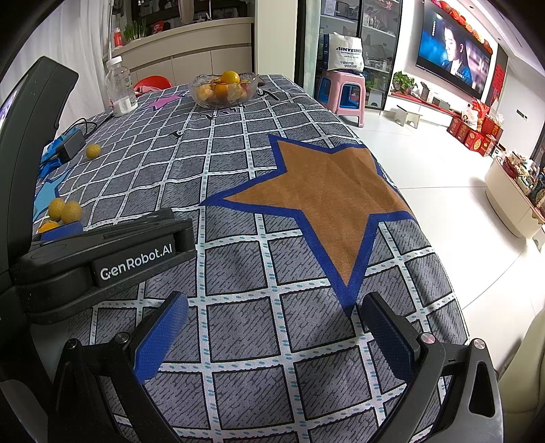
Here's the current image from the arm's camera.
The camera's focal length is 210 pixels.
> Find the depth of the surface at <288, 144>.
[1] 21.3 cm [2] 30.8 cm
[1]
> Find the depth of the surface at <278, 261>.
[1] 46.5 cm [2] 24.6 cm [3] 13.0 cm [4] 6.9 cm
[3]
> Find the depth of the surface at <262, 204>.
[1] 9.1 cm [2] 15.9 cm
[2]
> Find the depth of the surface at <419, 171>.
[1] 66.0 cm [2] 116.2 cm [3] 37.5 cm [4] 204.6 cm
[2]
